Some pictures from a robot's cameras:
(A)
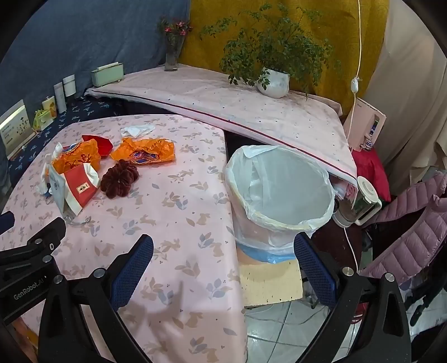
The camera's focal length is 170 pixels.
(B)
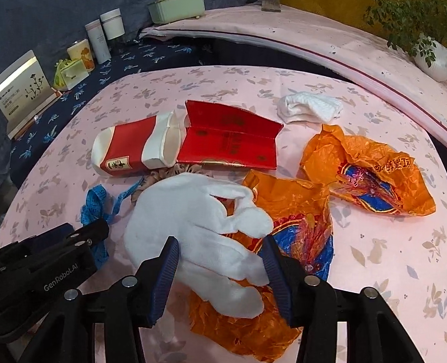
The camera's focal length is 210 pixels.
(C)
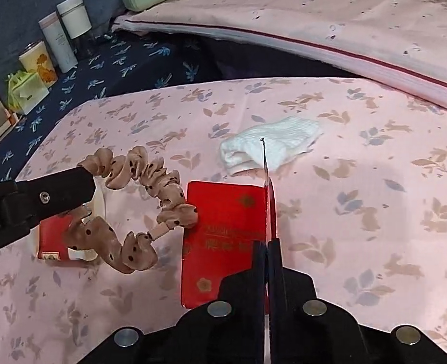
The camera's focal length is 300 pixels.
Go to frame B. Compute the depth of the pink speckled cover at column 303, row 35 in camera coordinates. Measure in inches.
~13.5 inches
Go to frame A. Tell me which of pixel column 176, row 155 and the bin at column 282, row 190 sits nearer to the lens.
pixel column 176, row 155
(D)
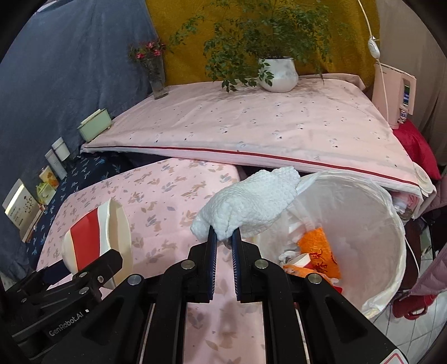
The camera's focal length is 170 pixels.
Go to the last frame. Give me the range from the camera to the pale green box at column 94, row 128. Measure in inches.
~26.7 inches
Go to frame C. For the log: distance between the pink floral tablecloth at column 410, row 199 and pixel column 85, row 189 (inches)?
~9.1 inches
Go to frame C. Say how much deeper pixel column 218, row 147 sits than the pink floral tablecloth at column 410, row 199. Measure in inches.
~4.1 inches
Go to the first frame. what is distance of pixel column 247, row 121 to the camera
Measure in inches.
~18.5 inches
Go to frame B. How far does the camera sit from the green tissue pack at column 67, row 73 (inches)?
~17.9 inches
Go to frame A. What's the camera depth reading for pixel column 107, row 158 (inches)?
~13.7 inches
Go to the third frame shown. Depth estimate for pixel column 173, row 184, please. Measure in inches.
~6.5 inches
